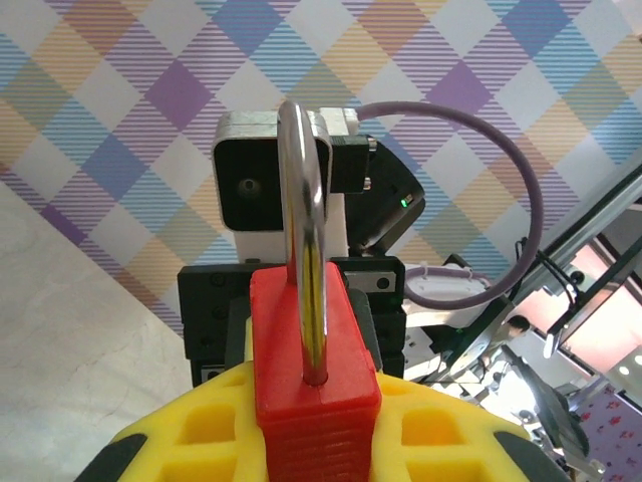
How far away does the spot at pixel [365, 64] sit from the point where this was shot? Measure in inches. No need to be exact. Reply in plain English.

It's 27 inches away.

Depth to the spot at pixel [167, 31], please. Measure in inches. No need to be exact. Reply in plain English.

26 inches.

depth of the spot at pixel [434, 238] relative to the spot at pixel [168, 388], how much more
Measure in inches. No need to be exact. Reply in plain English.

7 inches, approximately.

The spot at pixel [195, 433] and the spot at pixel [397, 76]: which is further from the camera? Reply in plain English.

That would be the spot at pixel [397, 76].

For this image, determine the depth of the spot at pixel [569, 416]. Measure in inches. No need to be exact. Reply in plain English.

The depth is 28 inches.

distance from the spot at pixel [569, 416] to the spot at pixel [365, 64]? Measure in inches. No need to be exact. Reply in plain English.

About 29 inches apart.

